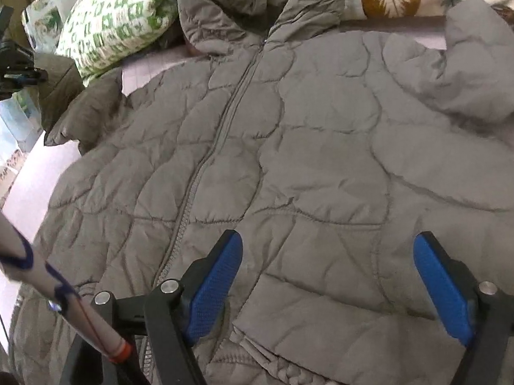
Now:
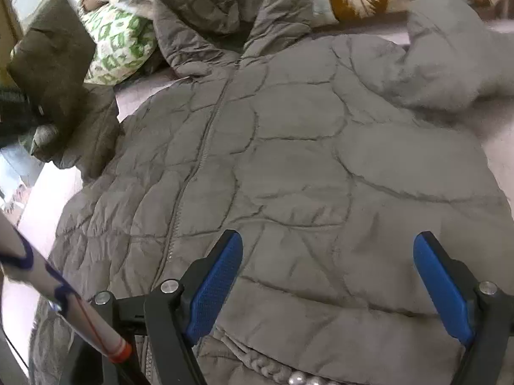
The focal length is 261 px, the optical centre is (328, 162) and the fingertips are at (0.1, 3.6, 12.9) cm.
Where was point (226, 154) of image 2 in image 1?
[248, 138]
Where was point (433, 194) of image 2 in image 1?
[477, 202]
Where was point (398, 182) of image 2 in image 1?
[440, 186]
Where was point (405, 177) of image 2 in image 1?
[446, 181]
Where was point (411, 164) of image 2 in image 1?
[452, 169]
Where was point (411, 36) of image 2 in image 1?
[449, 41]
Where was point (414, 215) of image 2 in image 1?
[458, 221]
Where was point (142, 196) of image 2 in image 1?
[150, 174]
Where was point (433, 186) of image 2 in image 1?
[475, 194]
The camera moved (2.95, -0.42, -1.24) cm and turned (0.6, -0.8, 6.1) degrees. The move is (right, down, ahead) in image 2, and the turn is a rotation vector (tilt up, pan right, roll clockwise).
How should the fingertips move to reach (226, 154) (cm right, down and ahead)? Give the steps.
Same point in image 1: (248, 138)
Lens distortion: too large to triangulate
Estimated depth ≈ 24.4 cm
Right of the camera ≈ -10.0 cm
Down from the camera ≈ -0.8 cm
Offset = (right, down, depth) - fingertips = (-10.0, -0.8, 24.4) - (0.1, 3.6, 12.9) = (-10.1, -4.4, 11.5) cm
Would the fingertips close on that exact spot? no
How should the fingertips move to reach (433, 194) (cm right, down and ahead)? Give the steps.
Same point in image 1: (477, 202)
Lens distortion: too large to triangulate
Estimated depth ≈ 15.2 cm
Right of the camera ≈ 6.6 cm
Down from the camera ≈ 2.0 cm
Offset = (right, down, depth) - fingertips = (6.6, 2.0, 15.2) - (0.1, 3.6, 12.9) = (6.5, -1.6, 2.3) cm
Would the fingertips close on that exact spot? no
